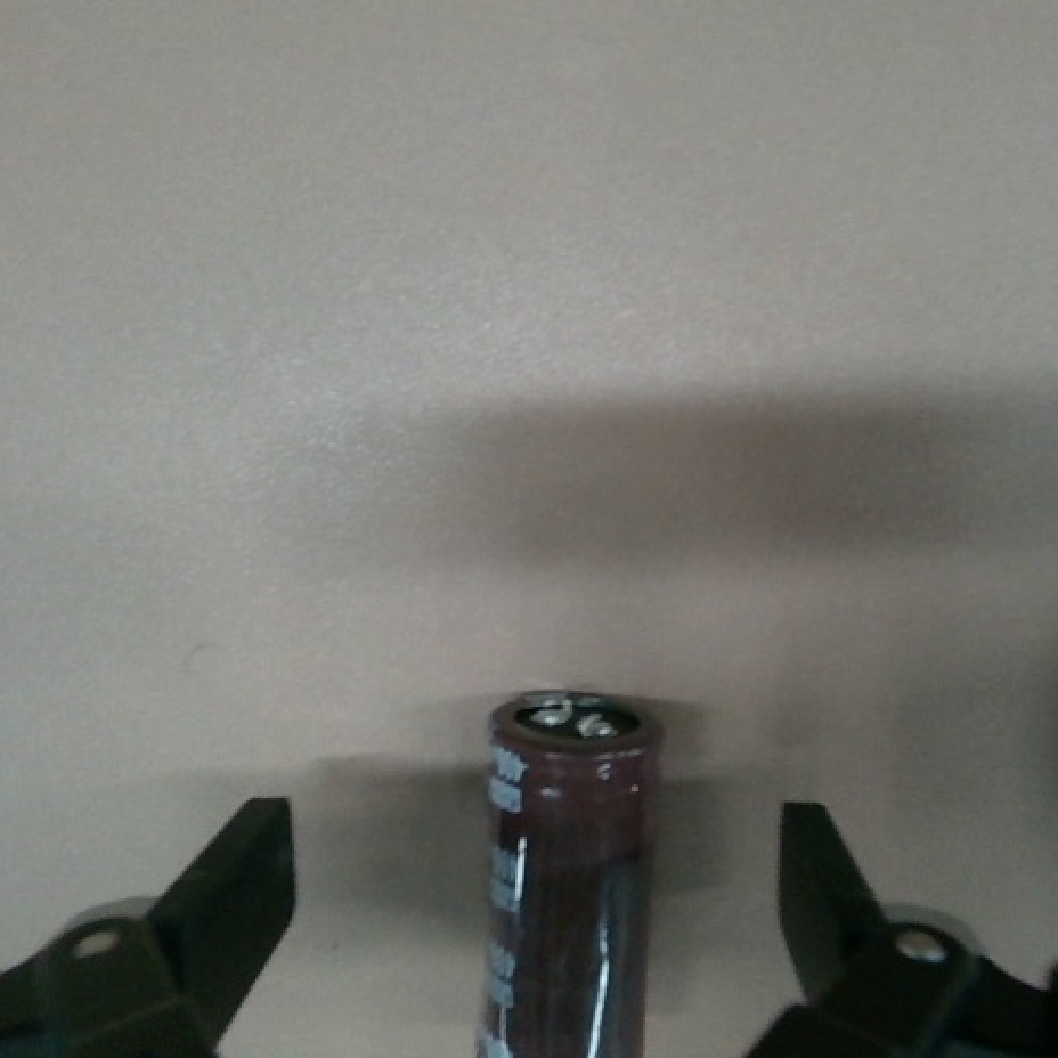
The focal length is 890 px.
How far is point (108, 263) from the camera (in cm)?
16.4
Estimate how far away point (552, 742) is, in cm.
14.5
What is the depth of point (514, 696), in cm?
16.6
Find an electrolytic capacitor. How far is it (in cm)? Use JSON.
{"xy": [566, 879], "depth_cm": 14.5}
